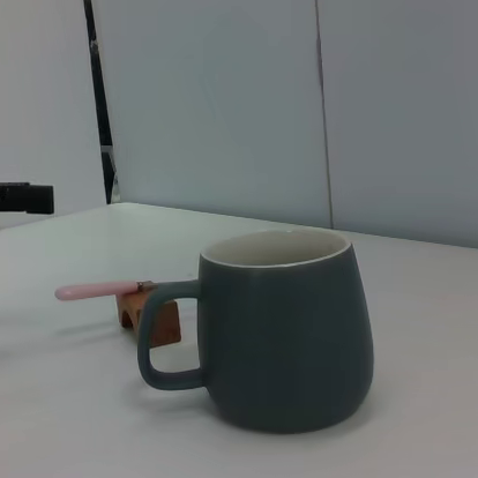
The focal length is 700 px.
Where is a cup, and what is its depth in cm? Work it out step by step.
Pixel: (283, 315)
Edge pixels: (137, 342), (370, 325)
Size in pixels = √((370 − 137)² + (342 − 325)²) = 234 px
Actual size ≈ 12.1 cm
Distance from the camera = focal length × actual size / size in pixels = 700 × 12.1 / 234 = 36.2 cm
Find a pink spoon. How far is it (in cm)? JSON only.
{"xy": [111, 288], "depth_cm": 50.9}
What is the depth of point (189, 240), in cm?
78.5
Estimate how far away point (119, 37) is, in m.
0.985
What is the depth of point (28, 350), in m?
0.507
